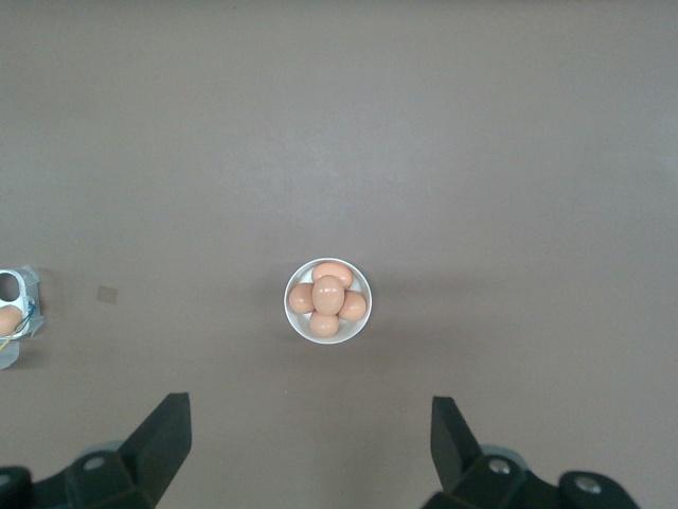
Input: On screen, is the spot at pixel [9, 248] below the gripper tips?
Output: No.
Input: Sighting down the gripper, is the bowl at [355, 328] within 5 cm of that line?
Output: No.
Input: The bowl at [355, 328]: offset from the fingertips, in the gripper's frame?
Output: Right: 3.4 cm, then down: 8.6 cm, then forward: 39.7 cm.
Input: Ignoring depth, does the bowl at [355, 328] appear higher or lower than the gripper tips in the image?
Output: Higher.
